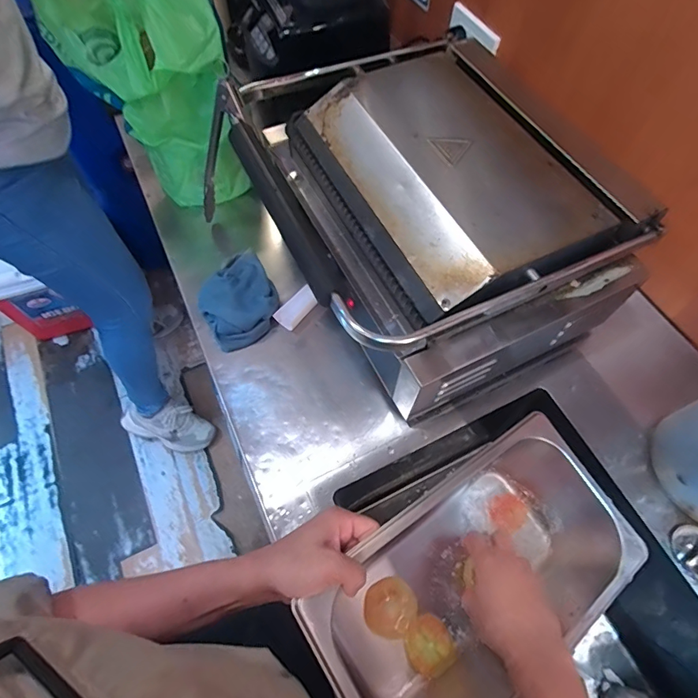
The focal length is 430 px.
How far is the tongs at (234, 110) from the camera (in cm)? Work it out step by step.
Opposite edges: (231, 80), (209, 223)
True size ≈ 19.3 cm
Size in the image = √((231 − 209)² + (223 − 80)²) = 145 px
Depth = focal length × true size ÷ size in the image = 430 × 19.3 ÷ 145 = 57.2 cm
